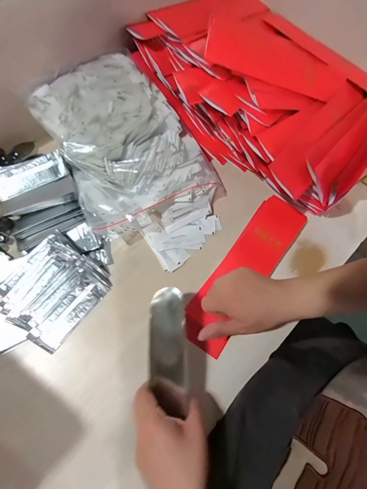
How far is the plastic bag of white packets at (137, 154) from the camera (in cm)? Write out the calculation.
Endpoints: (94, 59), (181, 226)
Real span ≈ 35.3 cm
Span in pixels = sqrt((181 - 94)^2 + (226 - 59)^2) = 188 px
Focal length ≈ 240 px
Distance = focal length * real span / span in pixels = 240 * 35.3 / 188 = 45.1 cm
